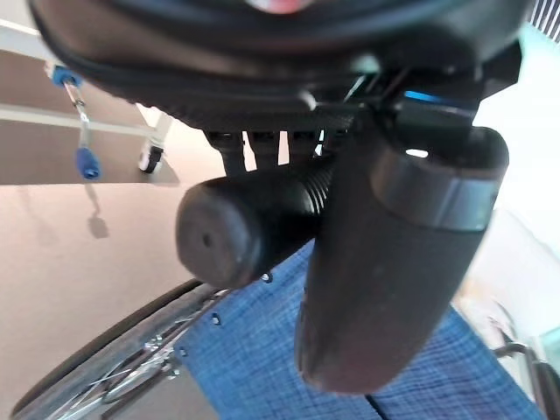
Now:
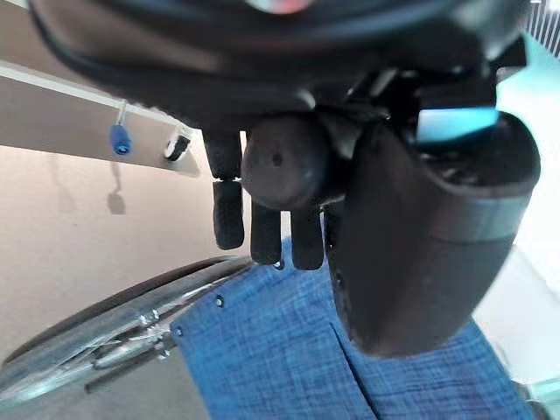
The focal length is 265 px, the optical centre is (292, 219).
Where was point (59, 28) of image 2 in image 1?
on the gripper
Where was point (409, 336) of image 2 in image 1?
on the gripper
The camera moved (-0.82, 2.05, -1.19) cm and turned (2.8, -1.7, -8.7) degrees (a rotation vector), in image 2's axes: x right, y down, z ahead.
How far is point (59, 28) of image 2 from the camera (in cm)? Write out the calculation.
Same point in image 1: it moves with the camera, so can't triangulate
Depth ≈ 4.2 cm
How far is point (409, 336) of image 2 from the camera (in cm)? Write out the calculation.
Same point in image 1: it moves with the camera, so can't triangulate
Depth ≈ 5.7 cm
